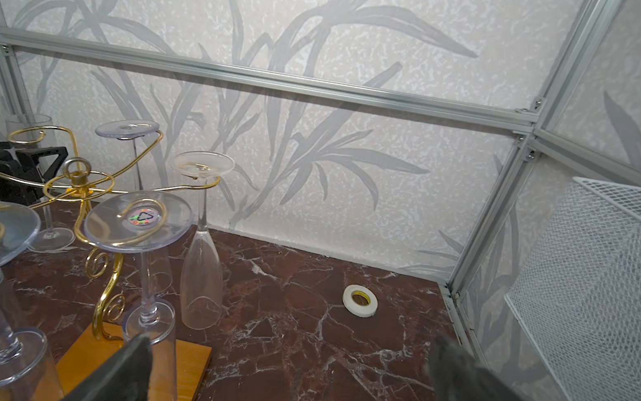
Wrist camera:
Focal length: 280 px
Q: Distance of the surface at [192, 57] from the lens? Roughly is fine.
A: 556 mm
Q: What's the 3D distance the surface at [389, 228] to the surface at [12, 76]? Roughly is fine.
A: 1029 mm
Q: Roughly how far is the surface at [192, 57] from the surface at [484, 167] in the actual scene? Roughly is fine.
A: 671 mm
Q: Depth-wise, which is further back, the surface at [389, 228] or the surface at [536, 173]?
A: the surface at [389, 228]
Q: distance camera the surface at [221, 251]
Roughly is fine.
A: 666 mm
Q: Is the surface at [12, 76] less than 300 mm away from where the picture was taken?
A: no
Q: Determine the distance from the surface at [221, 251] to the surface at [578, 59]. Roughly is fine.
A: 777 mm
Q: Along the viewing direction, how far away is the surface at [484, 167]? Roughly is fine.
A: 644 mm
